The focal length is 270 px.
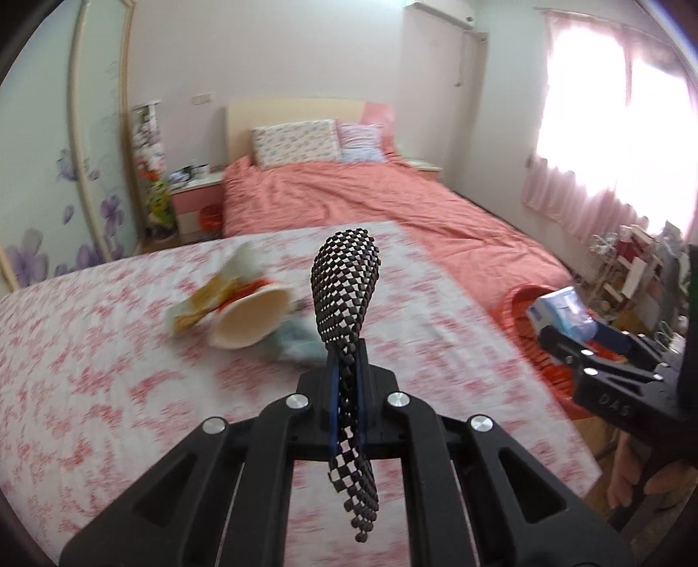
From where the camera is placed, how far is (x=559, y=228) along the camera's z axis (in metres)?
1.91

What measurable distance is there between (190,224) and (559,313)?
212.2 centimetres

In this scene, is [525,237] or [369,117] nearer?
[525,237]

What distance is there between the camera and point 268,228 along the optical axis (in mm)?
1055

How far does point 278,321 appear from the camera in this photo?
0.26 metres

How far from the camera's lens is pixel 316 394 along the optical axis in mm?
81

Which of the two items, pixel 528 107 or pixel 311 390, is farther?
pixel 528 107

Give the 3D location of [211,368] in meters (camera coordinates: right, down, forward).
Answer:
(-0.142, 0.087, 0.245)

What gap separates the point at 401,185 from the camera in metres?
1.67

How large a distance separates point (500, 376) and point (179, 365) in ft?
1.19

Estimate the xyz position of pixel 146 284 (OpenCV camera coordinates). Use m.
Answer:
(-0.320, -0.002, 0.339)

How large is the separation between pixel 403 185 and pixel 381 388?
1776mm

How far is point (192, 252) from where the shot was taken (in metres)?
0.41

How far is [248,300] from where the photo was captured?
0.766 feet

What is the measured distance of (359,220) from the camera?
117.2 centimetres

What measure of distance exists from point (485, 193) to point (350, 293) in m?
3.16

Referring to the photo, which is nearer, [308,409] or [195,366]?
[308,409]
